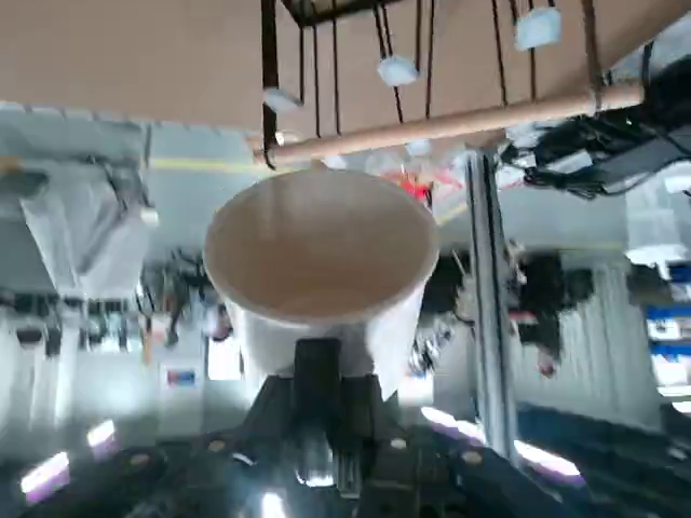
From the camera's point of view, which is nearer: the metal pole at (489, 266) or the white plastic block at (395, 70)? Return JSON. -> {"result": "white plastic block"}
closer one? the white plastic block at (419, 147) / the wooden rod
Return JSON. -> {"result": "wooden rod"}
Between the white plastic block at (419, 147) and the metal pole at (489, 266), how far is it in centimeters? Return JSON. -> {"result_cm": 22.2}
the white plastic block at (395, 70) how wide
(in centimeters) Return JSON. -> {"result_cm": 1.9}
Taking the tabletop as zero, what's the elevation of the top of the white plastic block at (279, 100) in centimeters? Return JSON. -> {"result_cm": 16.3}
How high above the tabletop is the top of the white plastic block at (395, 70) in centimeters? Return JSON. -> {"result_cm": 16.6}
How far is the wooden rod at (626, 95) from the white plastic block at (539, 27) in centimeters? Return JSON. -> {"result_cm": 7.8}
